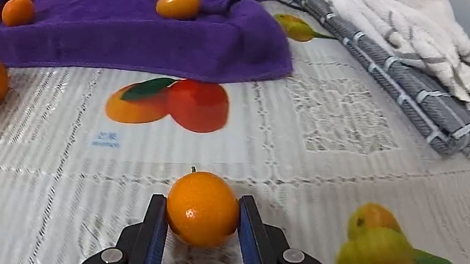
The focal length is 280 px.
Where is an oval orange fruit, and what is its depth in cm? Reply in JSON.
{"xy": [180, 3], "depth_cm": 23.9}
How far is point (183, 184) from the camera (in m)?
0.11
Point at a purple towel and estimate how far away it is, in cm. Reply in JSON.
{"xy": [77, 36], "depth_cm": 19.6}
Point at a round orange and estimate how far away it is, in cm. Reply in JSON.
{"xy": [202, 207], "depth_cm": 10.1}
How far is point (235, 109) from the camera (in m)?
0.18
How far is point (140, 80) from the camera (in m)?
0.20
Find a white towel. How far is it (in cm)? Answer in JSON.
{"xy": [403, 10], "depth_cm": 19.6}
